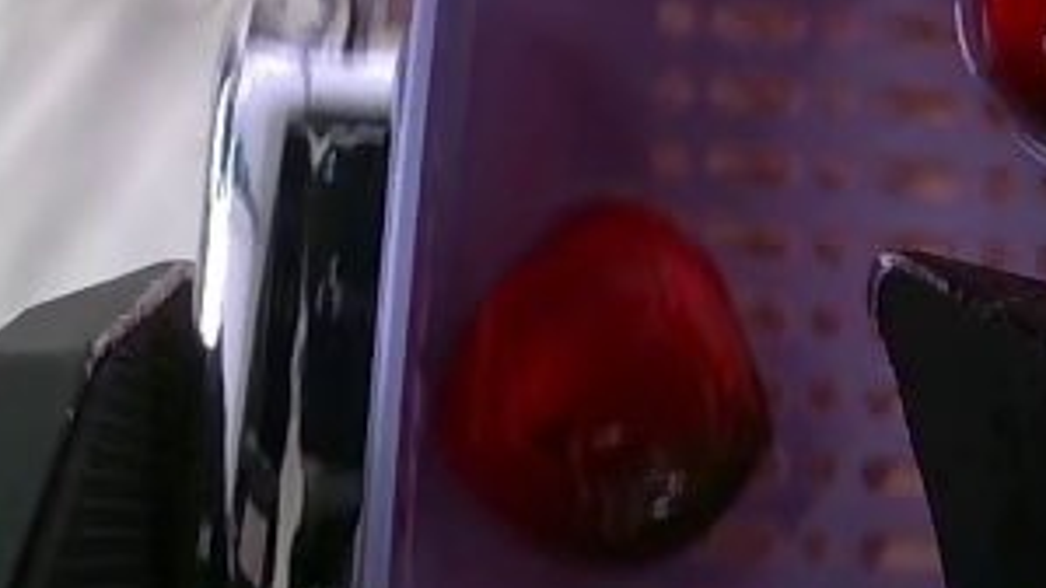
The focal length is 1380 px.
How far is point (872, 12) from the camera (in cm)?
13.7
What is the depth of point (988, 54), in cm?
13.4
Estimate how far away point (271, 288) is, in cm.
8.4
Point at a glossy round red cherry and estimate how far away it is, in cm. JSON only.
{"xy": [603, 418], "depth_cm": 11.6}
